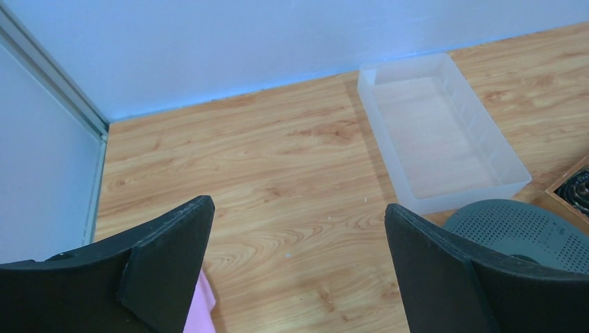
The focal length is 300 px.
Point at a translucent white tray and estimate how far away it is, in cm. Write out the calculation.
Location: (455, 166)
Edges: (380, 152), (487, 113)
Size in pixels = √((487 - 380)² + (152 - 113)²) = 114 px
Physical size ≈ 18.3 cm
Depth = focal length × physical size / size in pixels = 300 × 18.3 / 114 = 48.2 cm
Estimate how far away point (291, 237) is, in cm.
44.4
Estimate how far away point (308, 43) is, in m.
0.57
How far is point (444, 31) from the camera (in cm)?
61.8
